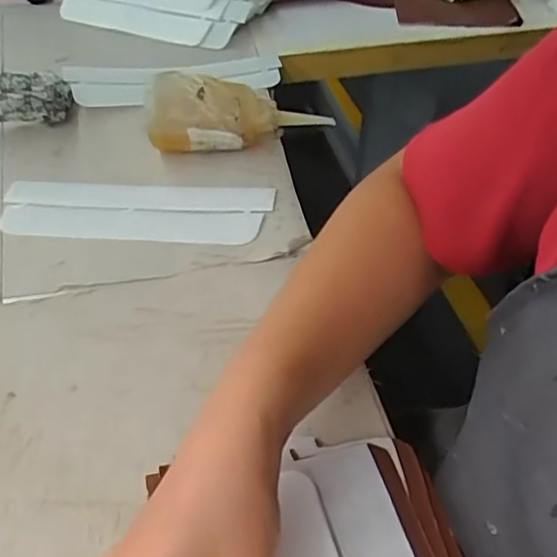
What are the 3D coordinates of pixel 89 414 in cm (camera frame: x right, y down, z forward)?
(-11.6, 8.4, 35.3)

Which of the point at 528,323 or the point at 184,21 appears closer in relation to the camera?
the point at 528,323

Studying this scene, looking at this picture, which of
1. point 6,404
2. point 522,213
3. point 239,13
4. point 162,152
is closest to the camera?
point 522,213

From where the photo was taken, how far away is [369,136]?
3.337 feet

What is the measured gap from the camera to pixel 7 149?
0.556 metres

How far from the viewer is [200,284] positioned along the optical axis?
426 mm

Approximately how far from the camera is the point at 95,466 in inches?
12.84

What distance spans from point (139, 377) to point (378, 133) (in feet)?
2.424

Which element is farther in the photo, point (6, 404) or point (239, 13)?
point (239, 13)

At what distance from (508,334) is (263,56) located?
0.501 m

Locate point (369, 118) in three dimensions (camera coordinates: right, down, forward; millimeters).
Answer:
(151, -265, 972)

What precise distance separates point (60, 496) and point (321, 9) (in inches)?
25.22

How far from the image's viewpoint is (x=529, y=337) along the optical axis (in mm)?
229

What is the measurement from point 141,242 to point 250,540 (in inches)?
11.04

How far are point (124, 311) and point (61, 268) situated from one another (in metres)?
0.068

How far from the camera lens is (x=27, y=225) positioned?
48.2 cm

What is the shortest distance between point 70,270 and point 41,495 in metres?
0.177

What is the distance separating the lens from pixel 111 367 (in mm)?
377

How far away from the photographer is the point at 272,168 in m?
0.525

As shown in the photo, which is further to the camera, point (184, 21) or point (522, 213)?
point (184, 21)

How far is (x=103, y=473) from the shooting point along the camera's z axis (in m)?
0.323

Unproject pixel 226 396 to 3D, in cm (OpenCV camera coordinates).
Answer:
(-2.3, 5.3, 25.9)

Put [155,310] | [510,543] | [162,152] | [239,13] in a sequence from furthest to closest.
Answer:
1. [239,13]
2. [162,152]
3. [155,310]
4. [510,543]
